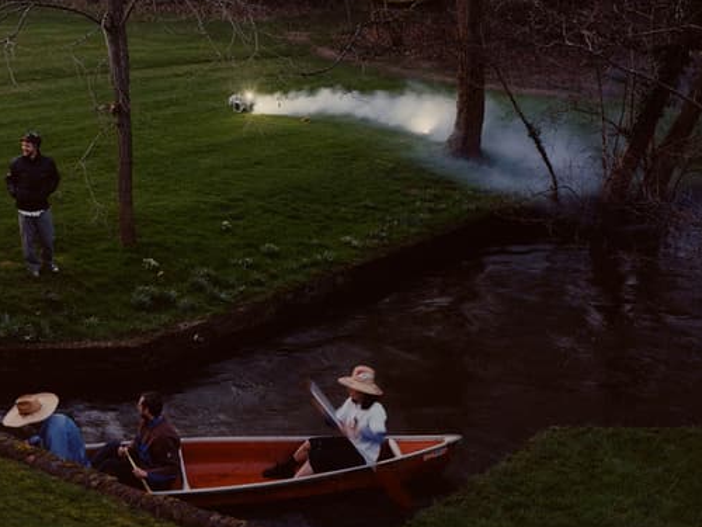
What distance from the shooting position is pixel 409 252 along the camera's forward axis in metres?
19.6

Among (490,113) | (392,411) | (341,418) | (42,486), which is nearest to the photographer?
(42,486)

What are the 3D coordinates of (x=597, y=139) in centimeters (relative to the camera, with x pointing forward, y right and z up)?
(2779, 641, 322)

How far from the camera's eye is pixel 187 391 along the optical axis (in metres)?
14.2

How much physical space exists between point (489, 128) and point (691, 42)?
12315mm

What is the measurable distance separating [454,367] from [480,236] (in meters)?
6.66

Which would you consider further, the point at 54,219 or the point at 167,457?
the point at 54,219

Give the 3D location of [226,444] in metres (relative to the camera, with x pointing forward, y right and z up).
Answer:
(11.69, -1.40, -2.04)

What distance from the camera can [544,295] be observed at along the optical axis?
18.6 m

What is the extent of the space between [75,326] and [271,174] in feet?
27.8

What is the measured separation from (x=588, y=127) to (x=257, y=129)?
9.17 meters

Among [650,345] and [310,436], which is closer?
[310,436]

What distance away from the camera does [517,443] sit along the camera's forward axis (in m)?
13.1

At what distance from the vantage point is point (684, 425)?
13698 millimetres

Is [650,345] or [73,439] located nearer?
[73,439]

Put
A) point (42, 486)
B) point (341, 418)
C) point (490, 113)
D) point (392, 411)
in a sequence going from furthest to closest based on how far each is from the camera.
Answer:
1. point (490, 113)
2. point (392, 411)
3. point (341, 418)
4. point (42, 486)

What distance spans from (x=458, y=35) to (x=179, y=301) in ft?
37.9

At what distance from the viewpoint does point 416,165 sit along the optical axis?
80.0ft

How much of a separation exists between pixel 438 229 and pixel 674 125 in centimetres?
498

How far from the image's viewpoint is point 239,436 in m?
12.3

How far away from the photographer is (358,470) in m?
11.3

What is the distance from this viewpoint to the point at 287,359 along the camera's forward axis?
15.4m

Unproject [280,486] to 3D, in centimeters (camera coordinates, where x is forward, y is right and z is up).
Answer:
(1107, -75, -238)
